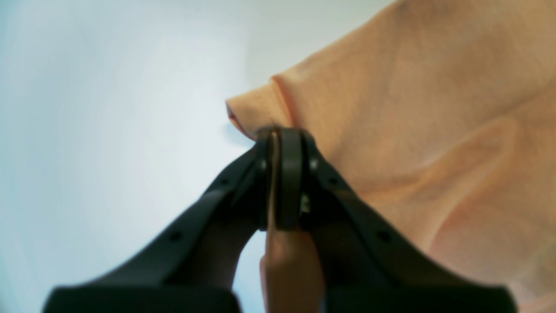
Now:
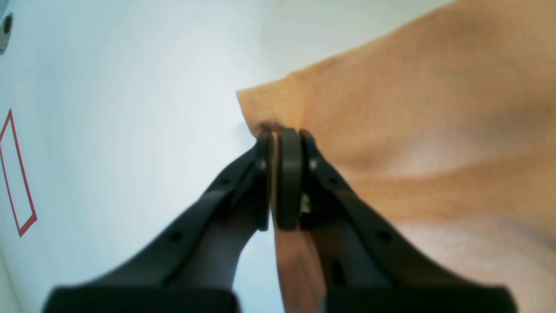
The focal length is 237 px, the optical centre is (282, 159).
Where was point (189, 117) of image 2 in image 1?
[130, 92]
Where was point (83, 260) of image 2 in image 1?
[14, 257]
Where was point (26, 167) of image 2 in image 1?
out of view
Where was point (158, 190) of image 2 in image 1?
[96, 174]
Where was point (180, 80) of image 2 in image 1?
[120, 50]
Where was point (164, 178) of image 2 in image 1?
[103, 161]
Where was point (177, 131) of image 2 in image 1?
[117, 108]
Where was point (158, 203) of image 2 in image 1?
[96, 189]
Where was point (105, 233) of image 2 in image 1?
[38, 225]
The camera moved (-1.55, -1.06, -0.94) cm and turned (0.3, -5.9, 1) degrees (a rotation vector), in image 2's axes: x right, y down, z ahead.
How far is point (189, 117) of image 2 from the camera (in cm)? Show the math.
In image 1: (130, 92)
Lens distortion: small
Corrected for the turn = (130, 92) rotated by (-0.3, 5.9, -1) degrees = (162, 99)
Disparity in x = 162 - 189 = -27 px
Pixels from centre = 162 - 282 = -120 px
Depth = (focal length × move right - pixels from centre × move ahead) / disparity = (237 × (-1.55) - (-120) × (-0.94)) / (-27) = (-367.35 - 112.8) / (-27) = -480.15 / (-27) = 17.8 cm
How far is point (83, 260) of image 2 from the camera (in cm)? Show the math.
In image 1: (14, 257)
Lens distortion: too large to triangulate
Depth ≈ 26.4 cm
